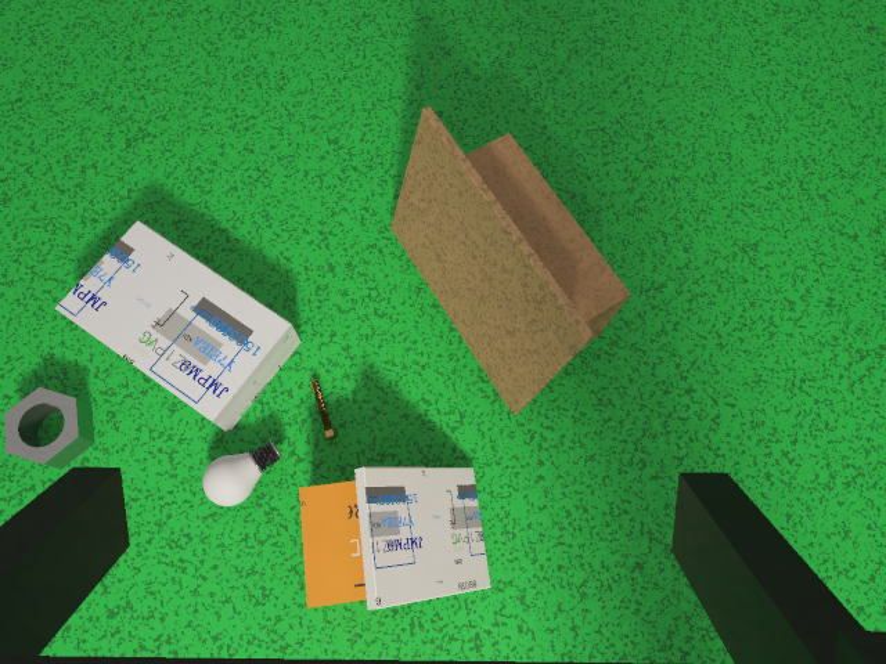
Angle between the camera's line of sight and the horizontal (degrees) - 71°
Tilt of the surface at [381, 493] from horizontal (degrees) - 43°
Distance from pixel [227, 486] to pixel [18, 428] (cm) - 12.3 cm
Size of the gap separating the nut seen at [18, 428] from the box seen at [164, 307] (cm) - 3.3 cm
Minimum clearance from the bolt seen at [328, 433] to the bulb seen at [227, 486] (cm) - 2.5 cm
